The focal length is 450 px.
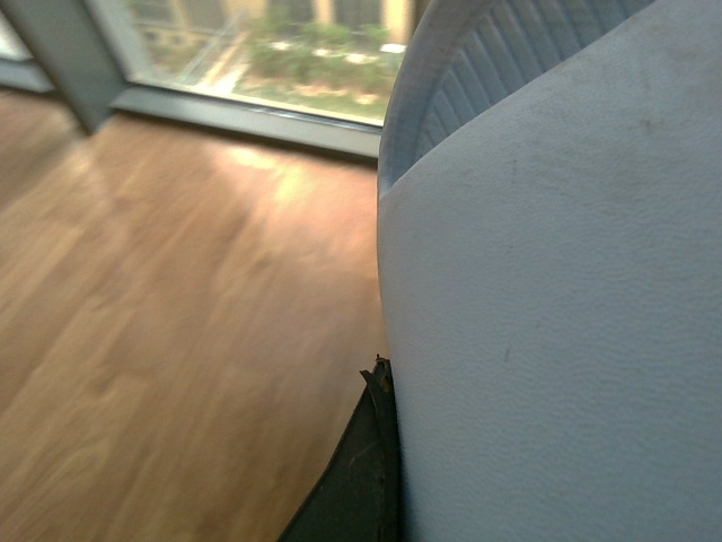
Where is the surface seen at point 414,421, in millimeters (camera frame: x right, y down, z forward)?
(9, 25, 77)

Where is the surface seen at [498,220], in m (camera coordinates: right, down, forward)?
(0.021, -0.009, 0.069)

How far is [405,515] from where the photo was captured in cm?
7.6

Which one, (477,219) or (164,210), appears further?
(164,210)

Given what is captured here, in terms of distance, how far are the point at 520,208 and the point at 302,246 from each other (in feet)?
2.806

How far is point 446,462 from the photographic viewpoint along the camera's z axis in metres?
0.072

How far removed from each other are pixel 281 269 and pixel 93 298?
36.8cm

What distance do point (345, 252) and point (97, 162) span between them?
652 millimetres

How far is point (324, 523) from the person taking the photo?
62mm

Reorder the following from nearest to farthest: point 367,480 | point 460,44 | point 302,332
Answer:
1. point 367,480
2. point 460,44
3. point 302,332

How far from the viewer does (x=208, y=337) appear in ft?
2.611

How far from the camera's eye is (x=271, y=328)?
802 millimetres

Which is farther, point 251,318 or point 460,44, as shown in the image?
point 251,318

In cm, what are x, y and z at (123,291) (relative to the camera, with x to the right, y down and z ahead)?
(-46.1, 2.8, 87.1)

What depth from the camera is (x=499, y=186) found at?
0.233 ft

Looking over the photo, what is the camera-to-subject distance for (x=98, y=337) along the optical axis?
81.9 centimetres

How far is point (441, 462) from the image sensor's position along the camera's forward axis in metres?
0.072

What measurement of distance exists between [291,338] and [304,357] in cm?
4.5

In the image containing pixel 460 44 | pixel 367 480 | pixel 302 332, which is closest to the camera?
pixel 367 480

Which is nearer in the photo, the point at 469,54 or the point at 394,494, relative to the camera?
the point at 394,494

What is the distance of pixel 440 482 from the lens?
0.236 ft

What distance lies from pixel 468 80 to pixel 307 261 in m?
0.801

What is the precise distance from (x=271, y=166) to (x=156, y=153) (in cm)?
28.7
